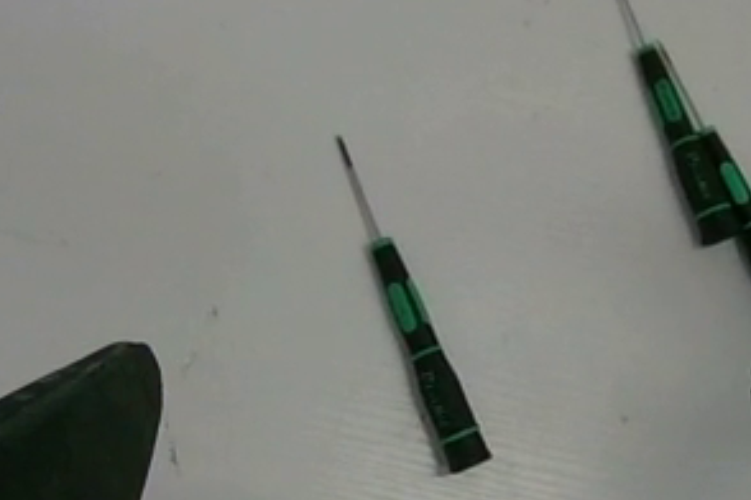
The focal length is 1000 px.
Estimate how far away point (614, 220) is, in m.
0.438
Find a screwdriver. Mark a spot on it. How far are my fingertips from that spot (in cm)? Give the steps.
Where the fingertips would meet: pixel (452, 361), depth ≈ 14.9 cm
Screwdriver: pixel (443, 401), depth ≈ 38.2 cm
Ahead = object depth - fingertip depth = 38.2 - 14.9 = 23.3 cm
Right of the fingertips ≈ -1.3 cm
Down from the fingertips ≈ 4.1 cm
Total distance = sqrt(ahead^2 + right^2 + down^2) = sqrt(23.3^2 + (-1.3)^2 + 4.1^2) = 23.7 cm
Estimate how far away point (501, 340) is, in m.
0.409
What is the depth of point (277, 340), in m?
0.383
